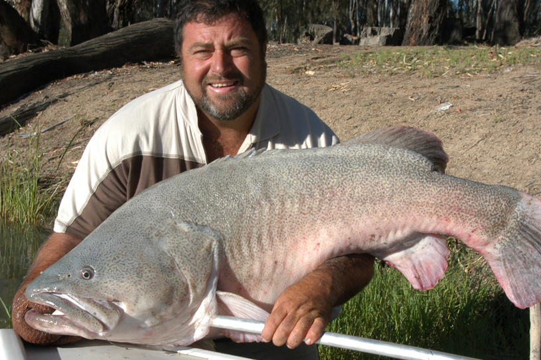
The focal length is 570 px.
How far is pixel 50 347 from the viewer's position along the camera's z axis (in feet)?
6.56

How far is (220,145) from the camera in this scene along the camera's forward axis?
2983 millimetres

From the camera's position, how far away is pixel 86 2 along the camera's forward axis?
14.3 meters

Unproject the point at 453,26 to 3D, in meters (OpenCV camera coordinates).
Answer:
(6.82, -5.69, 21.48)

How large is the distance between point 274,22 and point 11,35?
24276 mm

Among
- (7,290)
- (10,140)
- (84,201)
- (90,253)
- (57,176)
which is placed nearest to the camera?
(90,253)

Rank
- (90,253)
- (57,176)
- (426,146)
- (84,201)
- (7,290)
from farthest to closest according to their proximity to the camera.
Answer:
(57,176), (7,290), (84,201), (426,146), (90,253)

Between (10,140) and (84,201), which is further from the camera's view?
(10,140)

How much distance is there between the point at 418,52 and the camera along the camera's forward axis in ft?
35.5

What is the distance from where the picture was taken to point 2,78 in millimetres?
11017

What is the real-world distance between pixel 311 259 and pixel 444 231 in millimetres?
487

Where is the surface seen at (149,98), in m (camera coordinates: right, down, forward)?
(-0.63, -0.42, 2.96)

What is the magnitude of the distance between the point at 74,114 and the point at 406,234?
871 centimetres

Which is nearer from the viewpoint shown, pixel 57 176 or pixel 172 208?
pixel 172 208

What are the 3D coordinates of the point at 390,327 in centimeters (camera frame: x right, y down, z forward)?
(78, 95, 362)

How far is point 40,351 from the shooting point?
6.47 ft

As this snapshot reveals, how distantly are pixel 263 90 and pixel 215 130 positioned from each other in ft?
1.22

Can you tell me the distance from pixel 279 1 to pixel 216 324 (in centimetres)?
3453

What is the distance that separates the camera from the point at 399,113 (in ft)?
23.5

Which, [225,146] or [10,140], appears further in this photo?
[10,140]

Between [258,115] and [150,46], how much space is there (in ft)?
33.8

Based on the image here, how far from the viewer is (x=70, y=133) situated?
9.14m

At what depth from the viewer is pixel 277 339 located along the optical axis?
6.00 feet
